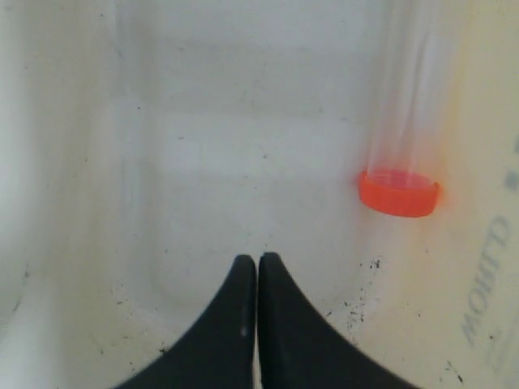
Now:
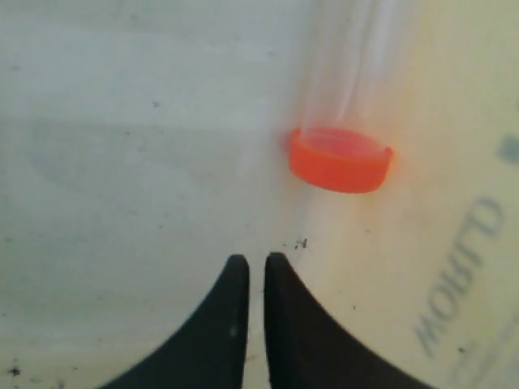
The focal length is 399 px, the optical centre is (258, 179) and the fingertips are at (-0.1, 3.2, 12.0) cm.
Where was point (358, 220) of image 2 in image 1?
[417, 242]
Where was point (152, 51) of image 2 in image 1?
[264, 123]
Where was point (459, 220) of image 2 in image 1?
[484, 236]
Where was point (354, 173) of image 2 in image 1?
[409, 201]
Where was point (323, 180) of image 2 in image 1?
[385, 207]
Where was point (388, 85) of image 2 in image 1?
[432, 136]
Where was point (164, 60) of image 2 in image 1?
[271, 128]
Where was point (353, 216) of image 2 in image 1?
[413, 239]
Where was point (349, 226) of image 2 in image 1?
[410, 248]
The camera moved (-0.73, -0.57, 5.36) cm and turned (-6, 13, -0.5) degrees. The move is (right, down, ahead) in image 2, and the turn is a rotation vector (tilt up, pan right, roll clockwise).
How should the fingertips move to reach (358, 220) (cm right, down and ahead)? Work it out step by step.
Same point in image 1: (417, 242)
Lens distortion: small
With the camera's turn undone = (417, 242) rotated by (6, -13, 0.5) degrees = (318, 198)
Disparity in x = 318 - 358 = -40 px
Pixels from centre = 318 - 258 = 60 px
Depth = (focal length * move right - pixels from centre * move ahead) / disparity = (399 * (-0.73) - 60 * 5.36) / (-40) = (-291.27 - 321.6) / (-40) = -612.87 / (-40) = 15.3 cm
Right of the camera = (x - centre x) * depth / focal length = (358 - 258) * 15.3 / 399 = 3.8 cm
Down from the camera = (y - centre y) * depth / focal length = (220 - 179) * 15.3 / 399 = 1.6 cm
Offset = (right, down, depth) - fingertips = (3.8, 1.6, 15.3) - (-0.1, 3.2, 12.0) = (3.9, -1.6, 3.3) cm
Would closing now pinch that exact spot? no
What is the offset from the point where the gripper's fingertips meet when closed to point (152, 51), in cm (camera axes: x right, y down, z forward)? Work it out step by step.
Same point in image 1: (264, 123)
Lens distortion: small
With the camera's turn undone = (264, 123) rotated by (6, -13, 0.5) degrees = (172, 77)
Disparity in y = 77 - 51 = 26 px
Pixels from centre = 77 - 179 = -102 px
Depth = (focal length * move down - pixels from centre * move ahead) / disparity = (399 * (-0.57) - (-102) * 5.36) / 26 = (-227.43 - (-546.72)) / 26 = 319.29 / 26 = 12.3 cm
Right of the camera = (x - centre x) * depth / focal length = (152 - 258) * 12.3 / 399 = -3.3 cm
Down from the camera = (y - centre y) * depth / focal length = (51 - 179) * 12.3 / 399 = -3.9 cm
Offset = (right, down, depth) - fingertips = (-3.3, -3.9, 12.3) - (-0.1, 3.2, 12.0) = (-3.2, -7.1, 0.3) cm
Would closing now pinch that exact spot? no
